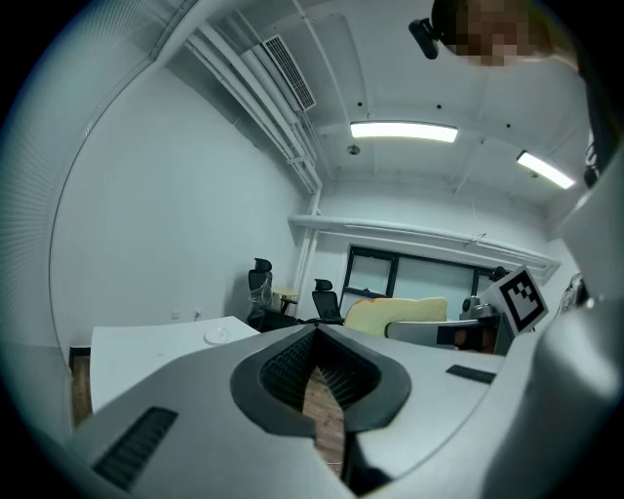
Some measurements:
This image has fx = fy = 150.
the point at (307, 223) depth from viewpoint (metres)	2.76
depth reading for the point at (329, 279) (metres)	2.80
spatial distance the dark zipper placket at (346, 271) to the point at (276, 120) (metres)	not in this picture
